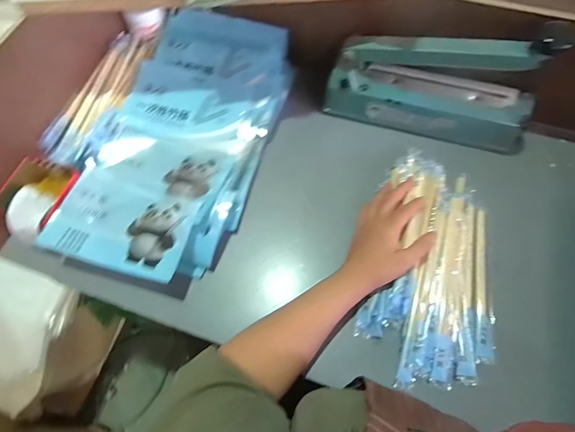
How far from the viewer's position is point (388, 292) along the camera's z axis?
1.473 ft

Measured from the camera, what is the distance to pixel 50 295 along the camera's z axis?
680mm

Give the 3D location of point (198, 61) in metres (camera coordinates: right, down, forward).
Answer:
(-0.148, -0.259, 0.577)

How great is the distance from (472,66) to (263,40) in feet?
1.044

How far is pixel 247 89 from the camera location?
1.823 ft

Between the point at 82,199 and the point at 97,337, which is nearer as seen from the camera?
the point at 82,199

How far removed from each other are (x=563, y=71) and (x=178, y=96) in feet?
1.902

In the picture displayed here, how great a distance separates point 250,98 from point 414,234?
1.070 feet

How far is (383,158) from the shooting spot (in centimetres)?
64.0

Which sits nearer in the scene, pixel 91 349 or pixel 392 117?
pixel 392 117

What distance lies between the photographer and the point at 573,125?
0.551 m

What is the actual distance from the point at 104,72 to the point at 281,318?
505mm

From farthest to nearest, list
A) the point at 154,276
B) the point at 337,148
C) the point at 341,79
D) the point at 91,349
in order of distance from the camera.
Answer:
the point at 91,349 → the point at 337,148 → the point at 341,79 → the point at 154,276

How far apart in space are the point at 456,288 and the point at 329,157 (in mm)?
334

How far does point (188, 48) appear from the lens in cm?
58.1

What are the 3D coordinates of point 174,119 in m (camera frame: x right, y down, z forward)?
(-0.181, -0.155, 0.554)

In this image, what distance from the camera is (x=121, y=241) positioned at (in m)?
0.468

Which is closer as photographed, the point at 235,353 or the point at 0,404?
the point at 235,353

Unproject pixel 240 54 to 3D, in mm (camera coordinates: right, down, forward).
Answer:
(-78, -265, 568)

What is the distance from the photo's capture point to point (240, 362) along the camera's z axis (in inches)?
14.63

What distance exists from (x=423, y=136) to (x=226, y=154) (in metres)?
0.332

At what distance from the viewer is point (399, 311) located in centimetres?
44.2

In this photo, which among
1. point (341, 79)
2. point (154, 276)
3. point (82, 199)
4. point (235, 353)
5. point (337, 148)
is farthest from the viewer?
point (337, 148)
